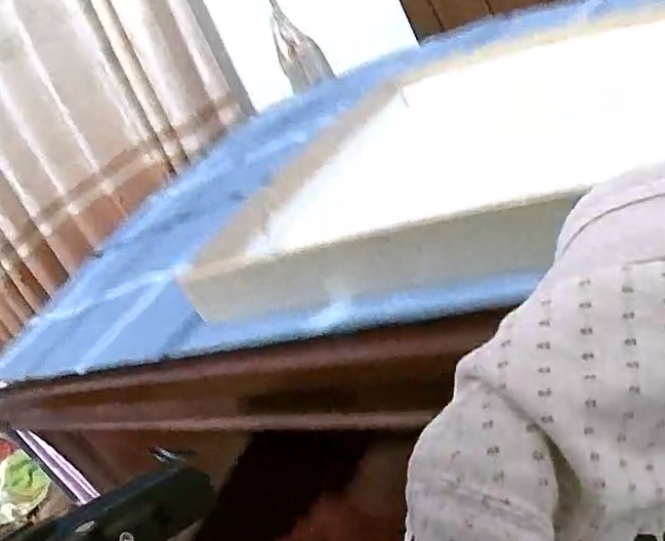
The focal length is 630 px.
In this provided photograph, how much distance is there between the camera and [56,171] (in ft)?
5.114

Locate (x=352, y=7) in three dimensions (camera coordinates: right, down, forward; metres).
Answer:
(0.010, -0.603, 1.369)

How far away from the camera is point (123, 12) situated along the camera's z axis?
1.311 metres

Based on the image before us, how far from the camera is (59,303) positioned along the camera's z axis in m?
0.634

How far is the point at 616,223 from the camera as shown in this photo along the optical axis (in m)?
0.110

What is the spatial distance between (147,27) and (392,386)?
1315 mm

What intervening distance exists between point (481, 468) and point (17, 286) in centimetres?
192.4

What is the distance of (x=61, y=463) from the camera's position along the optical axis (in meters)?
0.621

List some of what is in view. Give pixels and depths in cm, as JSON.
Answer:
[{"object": "underwear", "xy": [605, 423], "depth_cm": 9.3}, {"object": "wooden tray", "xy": [574, 167], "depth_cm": 27.2}]

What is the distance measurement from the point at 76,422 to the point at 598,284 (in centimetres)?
43.0

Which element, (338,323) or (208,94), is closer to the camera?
(338,323)

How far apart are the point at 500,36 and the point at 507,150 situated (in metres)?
0.359

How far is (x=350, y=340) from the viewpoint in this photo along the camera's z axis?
25.3 cm

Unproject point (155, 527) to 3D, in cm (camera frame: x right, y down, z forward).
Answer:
(-6.8, 8.6, 20.7)

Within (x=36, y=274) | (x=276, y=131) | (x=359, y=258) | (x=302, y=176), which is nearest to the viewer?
(x=359, y=258)

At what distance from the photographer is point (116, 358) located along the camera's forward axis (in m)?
0.384

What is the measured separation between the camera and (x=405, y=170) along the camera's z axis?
374mm

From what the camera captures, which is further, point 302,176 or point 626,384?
point 302,176
